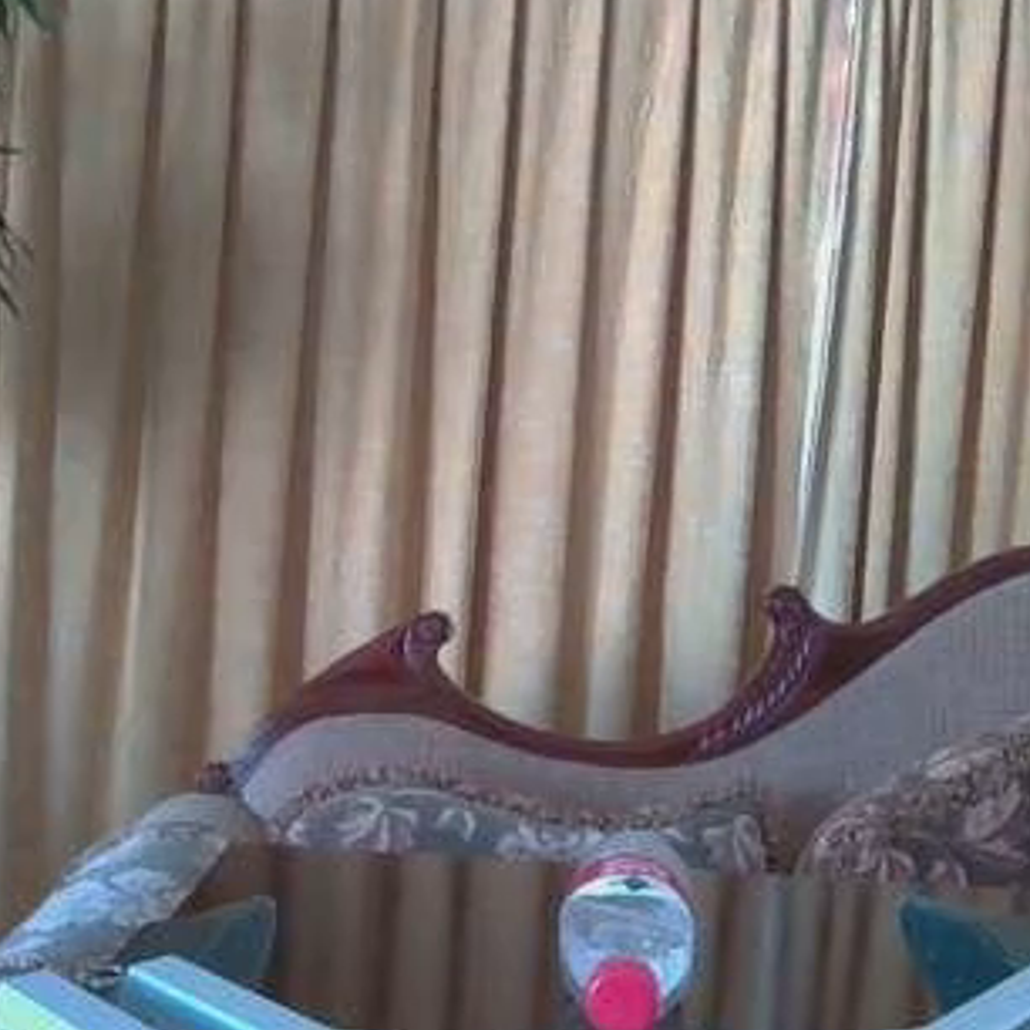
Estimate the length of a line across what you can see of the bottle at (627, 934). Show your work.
True size: about 6.5 cm
Edge pixels: (560, 934), (695, 934)
Size in the image = 695 - 560 = 135 px
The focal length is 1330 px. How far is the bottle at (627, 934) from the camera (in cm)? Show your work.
Distance = focal length * true size / size in the image = 1330 * 6.5 / 135 = 64.0 cm
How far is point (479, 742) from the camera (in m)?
2.056
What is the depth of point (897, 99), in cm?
260.2
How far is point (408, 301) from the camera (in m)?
2.575
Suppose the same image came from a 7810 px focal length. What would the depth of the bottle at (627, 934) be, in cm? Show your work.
Distance = focal length * true size / size in the image = 7810 * 6.5 / 135 = 376.0 cm
